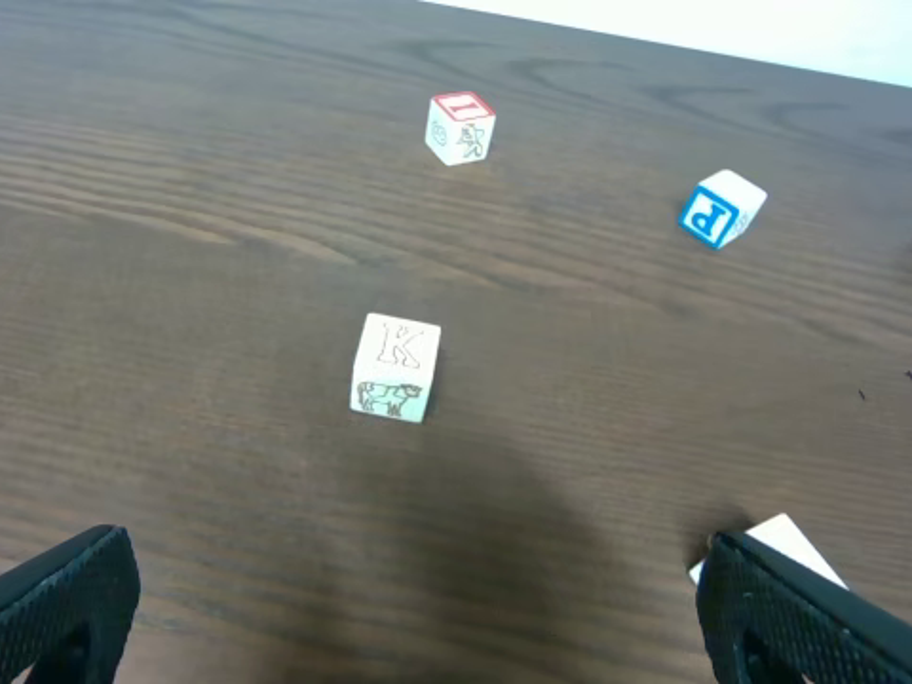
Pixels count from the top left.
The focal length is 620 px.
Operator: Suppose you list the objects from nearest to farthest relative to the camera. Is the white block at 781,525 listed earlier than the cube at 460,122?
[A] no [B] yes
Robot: B
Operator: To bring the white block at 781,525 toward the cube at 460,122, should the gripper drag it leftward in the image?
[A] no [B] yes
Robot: B
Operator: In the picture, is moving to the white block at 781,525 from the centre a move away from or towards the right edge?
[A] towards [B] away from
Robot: A
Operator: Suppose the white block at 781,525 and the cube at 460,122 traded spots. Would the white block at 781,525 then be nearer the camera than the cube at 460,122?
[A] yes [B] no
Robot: B
